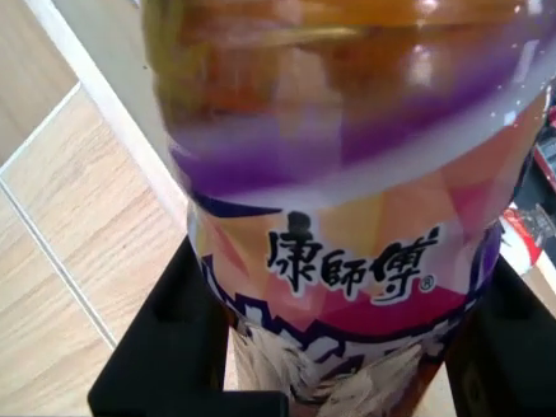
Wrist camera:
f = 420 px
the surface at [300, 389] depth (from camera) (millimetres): 83
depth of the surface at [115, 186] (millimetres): 317
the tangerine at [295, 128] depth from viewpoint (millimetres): no tangerine visible
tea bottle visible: yes
